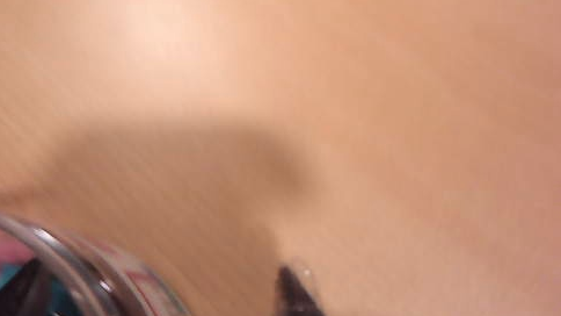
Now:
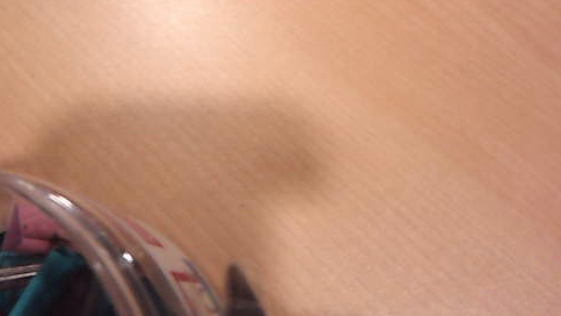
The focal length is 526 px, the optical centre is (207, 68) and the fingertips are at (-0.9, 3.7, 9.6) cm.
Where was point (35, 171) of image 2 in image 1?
[13, 203]
